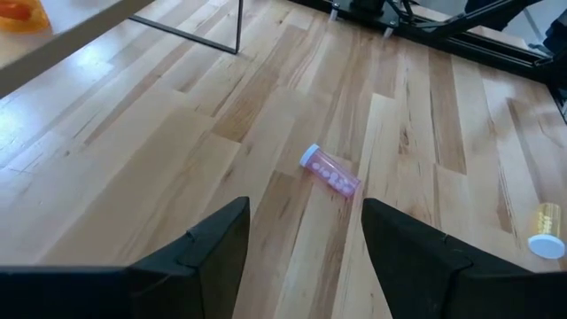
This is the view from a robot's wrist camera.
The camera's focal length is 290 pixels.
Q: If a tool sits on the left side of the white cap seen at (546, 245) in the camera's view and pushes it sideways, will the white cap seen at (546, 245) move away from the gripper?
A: yes
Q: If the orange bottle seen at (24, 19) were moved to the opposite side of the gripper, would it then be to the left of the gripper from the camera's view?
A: no
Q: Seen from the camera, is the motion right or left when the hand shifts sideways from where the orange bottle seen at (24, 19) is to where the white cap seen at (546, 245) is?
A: right
